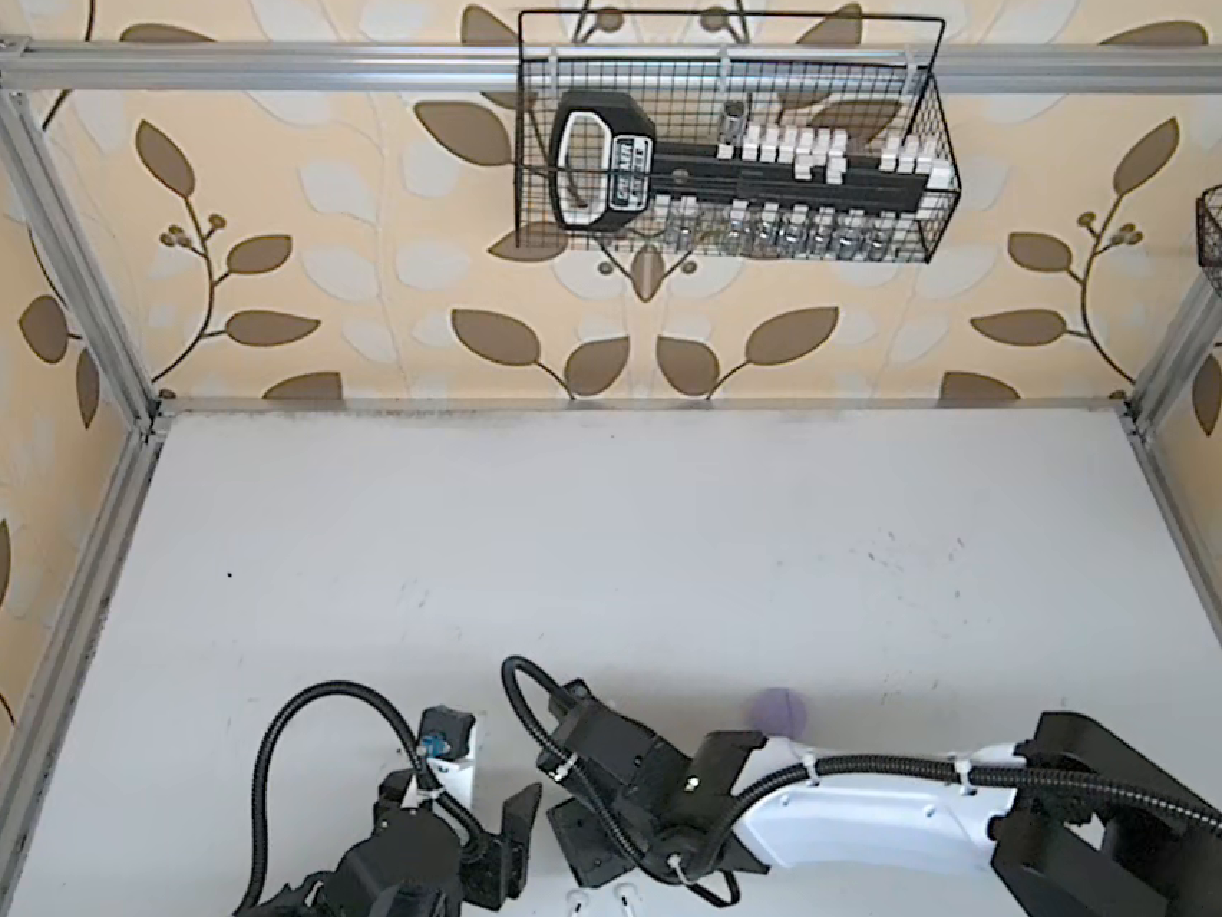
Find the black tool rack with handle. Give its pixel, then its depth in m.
(610, 165), 0.847 m
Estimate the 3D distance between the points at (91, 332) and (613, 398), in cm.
59.0
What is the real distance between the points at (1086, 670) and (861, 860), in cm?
54.5
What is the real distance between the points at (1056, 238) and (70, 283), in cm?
103.0
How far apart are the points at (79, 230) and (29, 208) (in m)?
0.06
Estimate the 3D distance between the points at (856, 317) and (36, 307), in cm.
86.1
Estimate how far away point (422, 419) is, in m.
1.22
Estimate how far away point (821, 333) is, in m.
1.19
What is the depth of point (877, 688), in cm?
99.3
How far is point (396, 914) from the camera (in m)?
0.62
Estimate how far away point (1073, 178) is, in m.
1.04
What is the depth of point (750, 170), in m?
0.84
